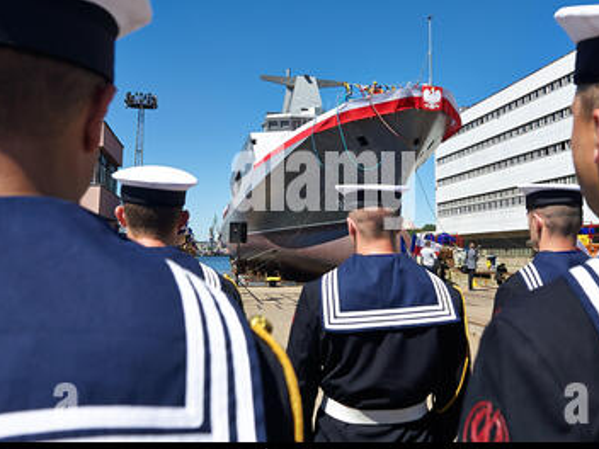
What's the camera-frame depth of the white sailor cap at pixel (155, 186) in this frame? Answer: 7.0 ft
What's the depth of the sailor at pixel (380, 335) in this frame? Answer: 5.6 ft
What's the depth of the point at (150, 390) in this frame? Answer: 2.6 ft
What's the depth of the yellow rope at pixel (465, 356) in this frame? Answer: 6.0 ft
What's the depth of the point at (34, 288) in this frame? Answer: 2.5 ft
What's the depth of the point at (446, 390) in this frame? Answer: 5.9 ft
